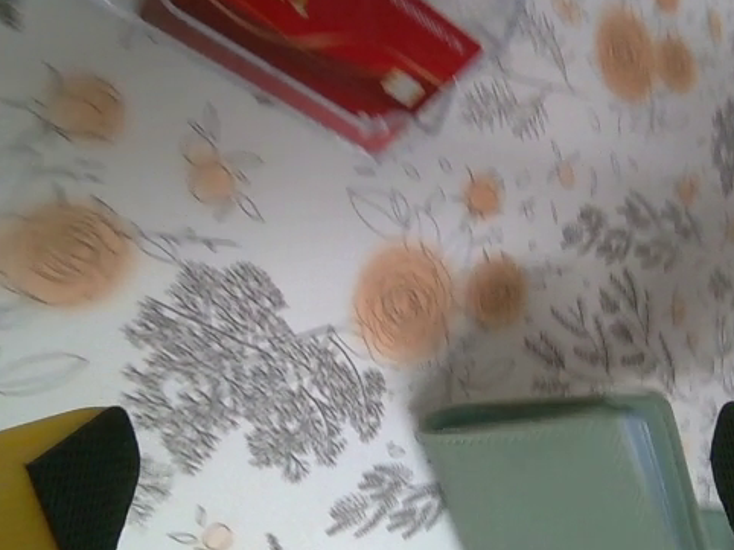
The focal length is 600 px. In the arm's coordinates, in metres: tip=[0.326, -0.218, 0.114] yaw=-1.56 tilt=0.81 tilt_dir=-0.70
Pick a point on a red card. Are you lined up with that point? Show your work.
Red card: pixel (308, 2)
Where the gripper would land if lowered straight down: (232, 371)
Offset right in the picture ≈ 0.007 m
Offset up in the picture ≈ 0.102 m
Picture right, in the arm's axes = (cos(yaw), sin(yaw)) = (cos(-1.56), sin(-1.56)) = (0.011, -1.000)
Picture up, in the arm's axes = (-sin(yaw), cos(yaw)) = (1.000, 0.011)
Move = offset right · picture right + offset up · picture up = 0.007 · (0.011, -1.000) + 0.102 · (1.000, 0.011) = (0.102, -0.006) m
New position = tip + move = (0.326, -0.218) + (0.102, -0.006) = (0.428, -0.224) m
Distance to move = √(0.102² + (-0.006)²) = 0.102 m
Lined up (within 0.02 m)? 0.102 ≥ 0.02, so no
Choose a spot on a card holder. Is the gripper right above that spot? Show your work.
Card holder: pixel (574, 497)
Where the gripper would land if lowered straight down: (232, 371)
Offset right in the picture ≈ 0.086 m
Offset up in the picture ≈ -0.038 m
Picture right, in the arm's axes = (cos(yaw), sin(yaw)) = (cos(-1.56), sin(-1.56)) = (0.011, -1.000)
Picture up, in the arm's axes = (-sin(yaw), cos(yaw)) = (1.000, 0.011)
Move = offset right · picture right + offset up · picture up = 0.086 · (0.011, -1.000) + (-0.038) · (1.000, 0.011) = (-0.037, -0.086) m
New position = tip + move = (0.326, -0.218) + (-0.037, -0.086) = (0.289, -0.304) m
Distance to move = √((-0.037)² + (-0.086)²) = 0.094 m
Lined up (within 0.02 m)? 0.094 ≥ 0.02, so no
